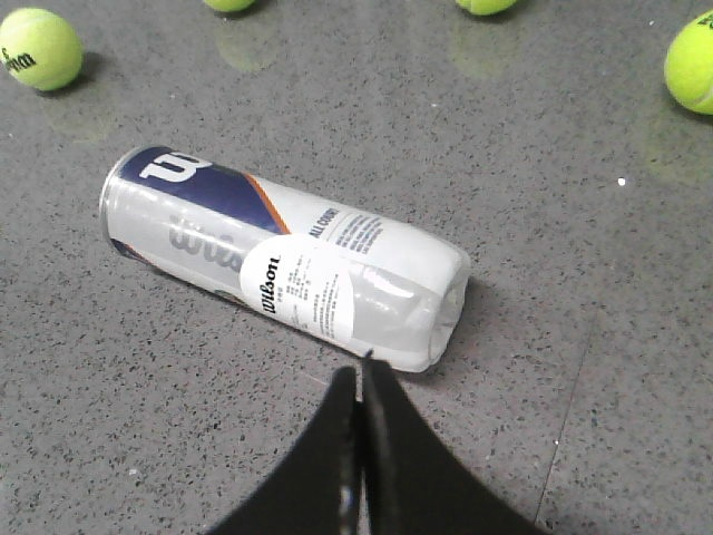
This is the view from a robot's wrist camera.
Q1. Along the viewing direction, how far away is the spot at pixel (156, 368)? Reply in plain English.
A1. Roughly 30.8 cm from the viewpoint.

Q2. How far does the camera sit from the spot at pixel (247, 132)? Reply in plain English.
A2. It's roughly 43.4 cm from the lens.

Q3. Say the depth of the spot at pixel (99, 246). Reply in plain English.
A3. That's 37.6 cm.

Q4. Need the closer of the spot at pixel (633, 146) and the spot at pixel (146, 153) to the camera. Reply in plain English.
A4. The spot at pixel (146, 153), it seems.

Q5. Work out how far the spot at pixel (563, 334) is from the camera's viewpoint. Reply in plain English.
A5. That's 28.8 cm.

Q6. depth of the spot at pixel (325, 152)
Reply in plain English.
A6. Its depth is about 40.6 cm.

